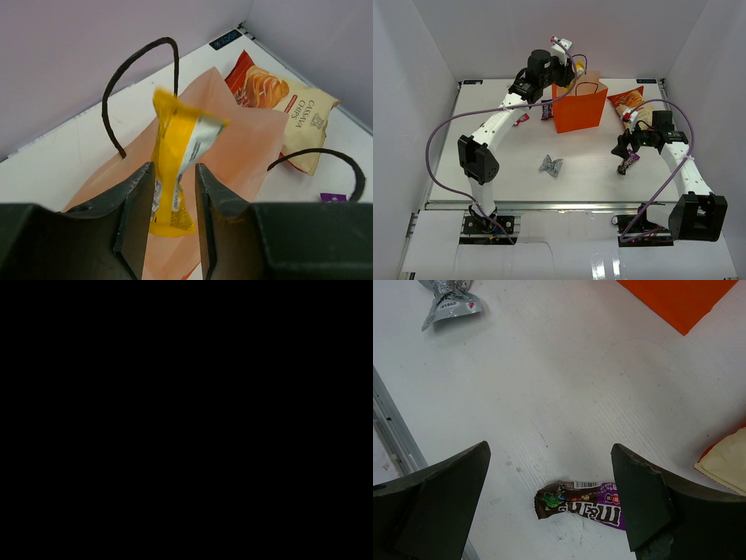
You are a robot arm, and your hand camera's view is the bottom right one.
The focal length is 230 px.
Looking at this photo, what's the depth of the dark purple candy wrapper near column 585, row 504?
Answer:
25 cm
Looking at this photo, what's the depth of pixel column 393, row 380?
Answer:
33 cm
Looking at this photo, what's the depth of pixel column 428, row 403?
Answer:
32 cm
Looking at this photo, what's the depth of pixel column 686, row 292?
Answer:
22 cm
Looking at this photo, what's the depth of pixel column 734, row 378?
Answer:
27 cm
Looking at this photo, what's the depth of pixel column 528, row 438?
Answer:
30 cm
